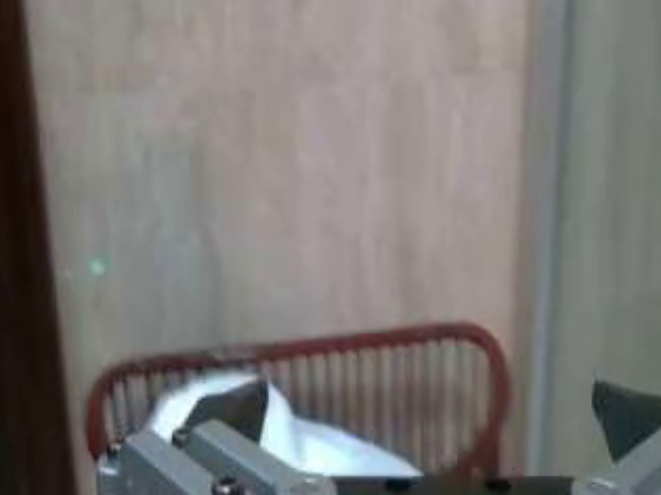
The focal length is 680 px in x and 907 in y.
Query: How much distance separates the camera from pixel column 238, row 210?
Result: Roughly 70.0cm from the viewpoint.
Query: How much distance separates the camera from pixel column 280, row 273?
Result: Roughly 72.2cm from the viewpoint.
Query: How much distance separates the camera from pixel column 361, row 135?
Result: Roughly 69.4cm from the viewpoint.
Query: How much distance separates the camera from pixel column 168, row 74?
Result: Roughly 66.0cm from the viewpoint.
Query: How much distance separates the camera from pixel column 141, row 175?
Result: Roughly 68.0cm from the viewpoint.
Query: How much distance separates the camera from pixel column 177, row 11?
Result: Roughly 64.7cm from the viewpoint.
